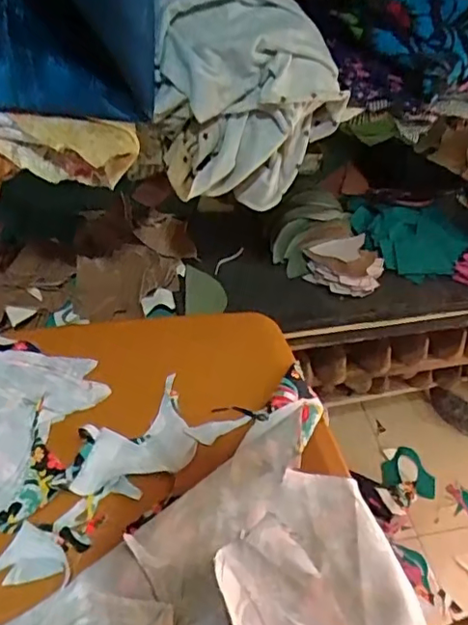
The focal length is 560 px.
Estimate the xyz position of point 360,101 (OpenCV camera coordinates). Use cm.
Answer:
(13.2, -22.1, 57.3)

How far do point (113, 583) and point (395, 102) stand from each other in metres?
0.51

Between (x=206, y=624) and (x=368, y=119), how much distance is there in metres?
0.51

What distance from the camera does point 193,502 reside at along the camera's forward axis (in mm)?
417

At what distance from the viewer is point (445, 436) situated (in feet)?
4.30

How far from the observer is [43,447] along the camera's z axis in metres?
0.46

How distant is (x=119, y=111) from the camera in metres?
0.49

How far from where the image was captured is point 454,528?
117.0 centimetres

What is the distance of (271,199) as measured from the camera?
576mm

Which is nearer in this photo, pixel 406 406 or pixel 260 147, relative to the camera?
pixel 260 147

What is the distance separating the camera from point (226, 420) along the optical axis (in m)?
0.50

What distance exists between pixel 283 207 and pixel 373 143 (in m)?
0.32

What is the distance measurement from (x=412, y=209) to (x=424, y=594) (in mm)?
732

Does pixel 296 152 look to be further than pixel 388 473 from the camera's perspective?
No

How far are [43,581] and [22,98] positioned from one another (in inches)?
14.57

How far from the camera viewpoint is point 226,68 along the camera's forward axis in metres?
0.49

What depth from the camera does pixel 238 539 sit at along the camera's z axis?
1.343 feet

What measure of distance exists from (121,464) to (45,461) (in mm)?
60

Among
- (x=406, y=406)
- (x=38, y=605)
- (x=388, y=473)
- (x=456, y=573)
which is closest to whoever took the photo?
(x=38, y=605)

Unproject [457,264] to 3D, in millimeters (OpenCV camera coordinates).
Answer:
(320, -68, 789)

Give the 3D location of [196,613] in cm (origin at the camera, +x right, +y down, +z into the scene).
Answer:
(-2.5, 19.8, 37.7)

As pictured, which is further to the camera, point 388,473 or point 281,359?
point 388,473

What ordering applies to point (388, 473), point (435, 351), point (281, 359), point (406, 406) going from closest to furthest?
point (281, 359)
point (435, 351)
point (388, 473)
point (406, 406)
